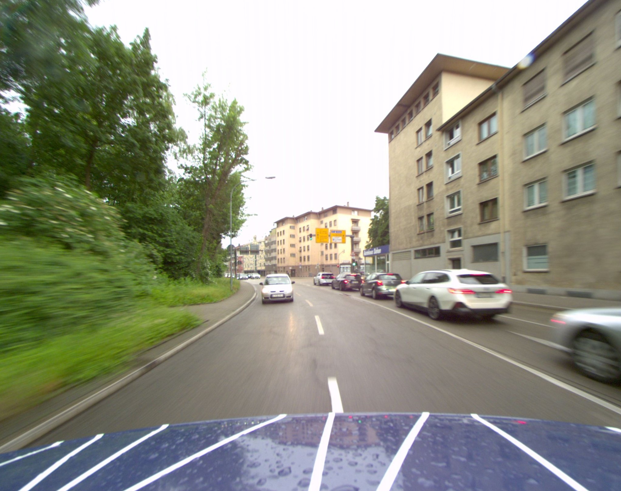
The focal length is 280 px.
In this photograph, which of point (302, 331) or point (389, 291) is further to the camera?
point (389, 291)

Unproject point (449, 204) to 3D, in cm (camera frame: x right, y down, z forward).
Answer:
(1137, -326, 2203)

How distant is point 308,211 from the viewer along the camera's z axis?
7782 cm

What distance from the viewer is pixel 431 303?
7.85 meters

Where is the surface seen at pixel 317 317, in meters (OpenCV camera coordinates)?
(0.31, 2.64, 9.96)

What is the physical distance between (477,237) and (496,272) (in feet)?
9.50

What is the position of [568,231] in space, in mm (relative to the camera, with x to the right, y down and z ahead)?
(12575, -698, 12577)

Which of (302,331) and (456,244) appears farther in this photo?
(456,244)

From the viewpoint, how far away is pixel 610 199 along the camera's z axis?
11.0 m

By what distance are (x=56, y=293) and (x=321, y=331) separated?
18.5 feet

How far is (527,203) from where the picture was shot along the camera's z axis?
1515 centimetres

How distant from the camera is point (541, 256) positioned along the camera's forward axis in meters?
14.1

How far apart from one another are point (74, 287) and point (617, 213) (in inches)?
716

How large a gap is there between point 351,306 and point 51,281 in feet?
31.7

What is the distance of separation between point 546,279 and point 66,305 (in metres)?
18.8

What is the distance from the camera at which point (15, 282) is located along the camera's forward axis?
5320 millimetres

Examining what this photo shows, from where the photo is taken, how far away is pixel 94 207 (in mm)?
11858

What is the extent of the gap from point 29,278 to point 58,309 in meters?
0.80

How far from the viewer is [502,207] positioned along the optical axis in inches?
654

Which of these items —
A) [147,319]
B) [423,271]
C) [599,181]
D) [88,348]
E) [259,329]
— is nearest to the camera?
[88,348]

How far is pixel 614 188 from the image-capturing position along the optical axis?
10.9 m

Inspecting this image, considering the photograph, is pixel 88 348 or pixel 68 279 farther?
pixel 68 279

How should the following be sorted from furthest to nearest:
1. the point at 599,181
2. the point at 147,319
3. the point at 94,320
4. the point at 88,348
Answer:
the point at 599,181 → the point at 147,319 → the point at 94,320 → the point at 88,348
